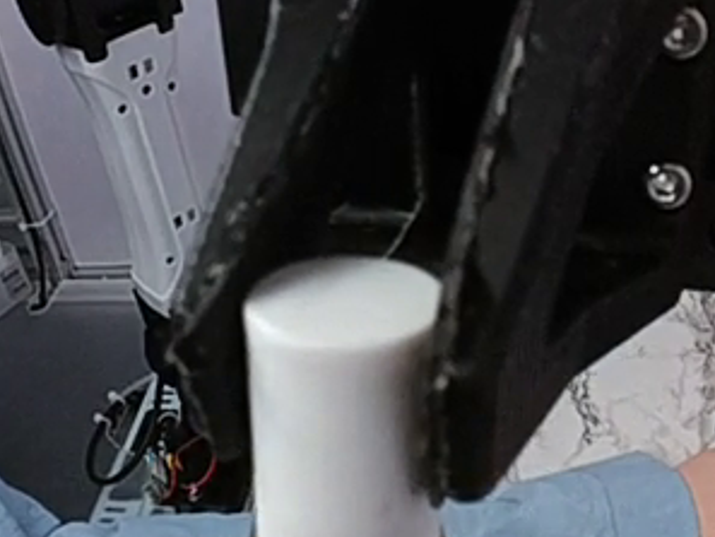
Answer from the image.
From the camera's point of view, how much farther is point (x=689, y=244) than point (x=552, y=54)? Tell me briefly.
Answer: 42 mm farther.
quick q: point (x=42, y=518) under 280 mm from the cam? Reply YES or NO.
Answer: NO
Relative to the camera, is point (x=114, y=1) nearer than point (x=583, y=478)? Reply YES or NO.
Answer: YES
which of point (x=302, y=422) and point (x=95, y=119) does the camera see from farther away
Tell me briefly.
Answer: Point (x=95, y=119) is deeper.
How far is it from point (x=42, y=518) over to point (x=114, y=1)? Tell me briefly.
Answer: About 387 mm.
